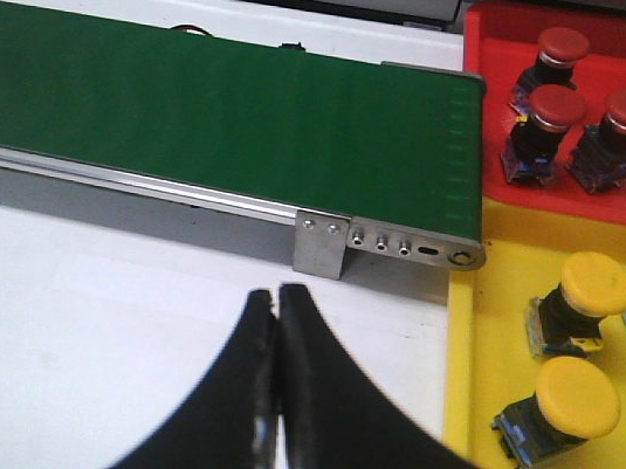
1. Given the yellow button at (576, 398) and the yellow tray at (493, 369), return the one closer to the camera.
yellow button
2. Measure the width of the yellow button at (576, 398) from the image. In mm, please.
37
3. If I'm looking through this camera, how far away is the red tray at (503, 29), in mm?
564
